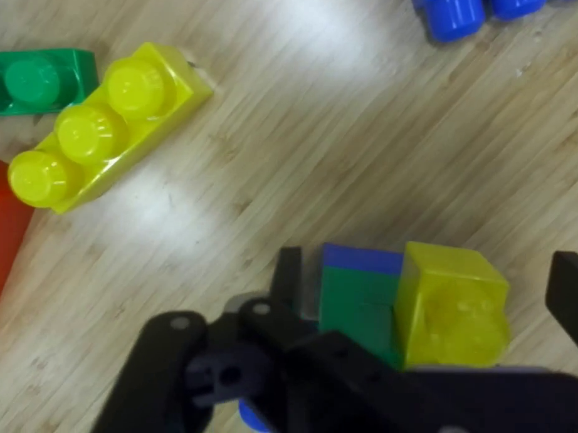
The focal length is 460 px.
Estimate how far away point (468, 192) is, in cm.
26.7
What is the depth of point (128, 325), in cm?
28.7
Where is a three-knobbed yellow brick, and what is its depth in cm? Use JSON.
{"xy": [113, 132], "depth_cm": 20.7}
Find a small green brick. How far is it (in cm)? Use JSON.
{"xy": [19, 83], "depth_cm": 21.5}
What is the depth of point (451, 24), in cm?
22.1
